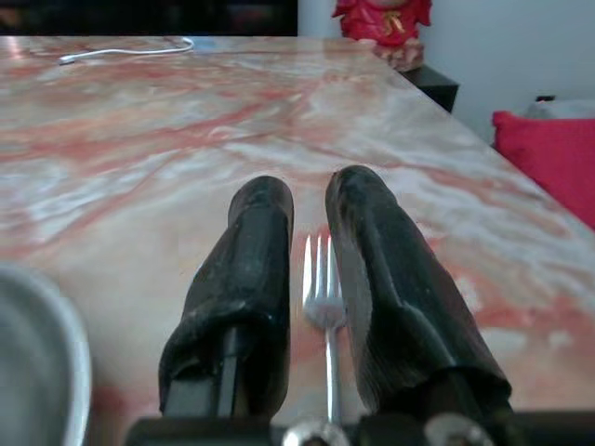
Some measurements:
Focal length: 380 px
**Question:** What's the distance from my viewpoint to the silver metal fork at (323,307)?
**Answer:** 0.177 m

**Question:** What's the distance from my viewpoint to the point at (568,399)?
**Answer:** 0.156 m

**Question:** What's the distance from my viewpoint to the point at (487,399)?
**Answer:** 0.064 m

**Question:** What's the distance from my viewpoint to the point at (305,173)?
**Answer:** 0.298 m

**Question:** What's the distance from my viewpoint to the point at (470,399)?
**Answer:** 0.063 m

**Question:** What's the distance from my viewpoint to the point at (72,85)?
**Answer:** 0.467 m

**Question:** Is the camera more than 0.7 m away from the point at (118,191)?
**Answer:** nope

